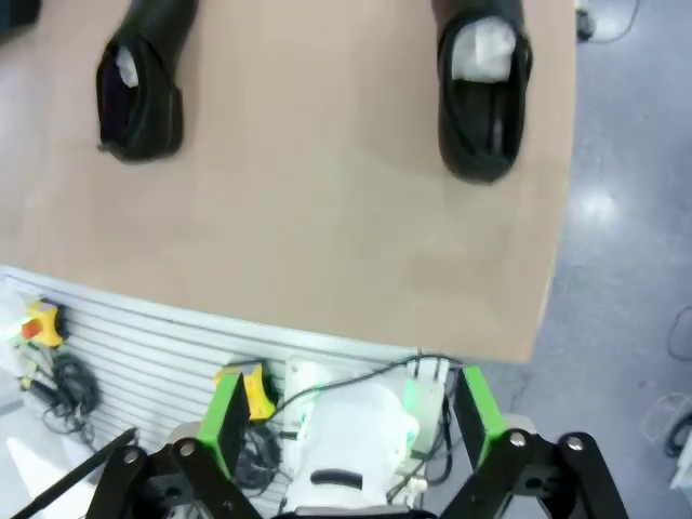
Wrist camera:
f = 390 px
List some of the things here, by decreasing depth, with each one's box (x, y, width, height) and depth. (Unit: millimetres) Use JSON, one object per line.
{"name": "crumpled white paper", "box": [116, 46, 22, 42], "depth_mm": 325}
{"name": "black leather shoe", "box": [432, 0, 100, 183], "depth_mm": 308}
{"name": "black leather shoe", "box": [96, 0, 102, 161], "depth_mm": 303}
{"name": "crumpled white paper", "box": [452, 16, 64, 67], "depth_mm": 258}

